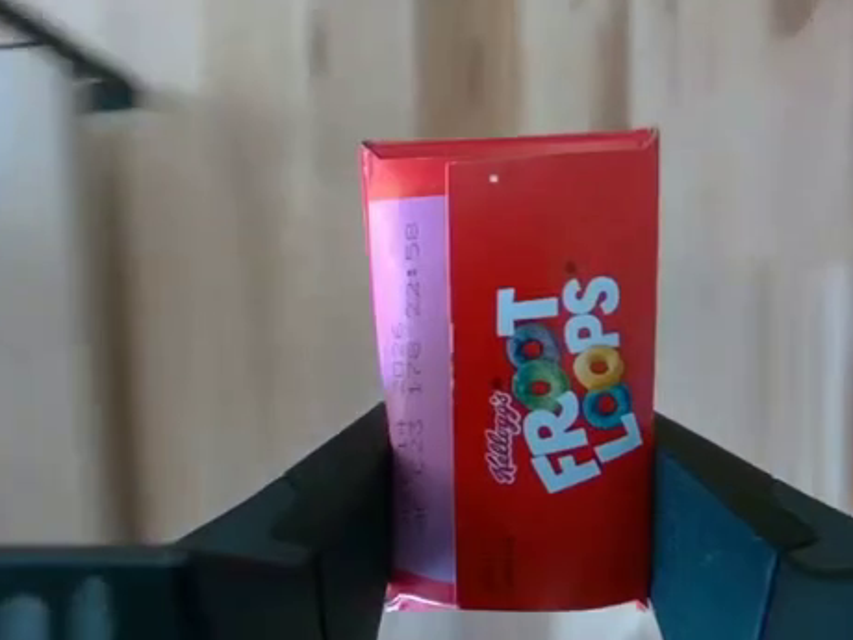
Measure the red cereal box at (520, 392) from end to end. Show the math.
Physical size ≈ 6.5 cm
Edges: (508, 140), (531, 609)
Size in the image = √((531 - 508)² + (609 - 140)²) = 470 px
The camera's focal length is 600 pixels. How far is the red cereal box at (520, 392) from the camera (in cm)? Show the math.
Distance = focal length × physical size / size in the image = 600 × 6.5 / 470 = 8.3 cm
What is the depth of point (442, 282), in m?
0.080
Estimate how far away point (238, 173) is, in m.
0.247
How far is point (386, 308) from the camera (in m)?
0.083
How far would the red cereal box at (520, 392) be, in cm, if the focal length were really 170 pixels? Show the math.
Distance = focal length × physical size / size in the image = 170 × 6.5 / 470 = 2.4 cm
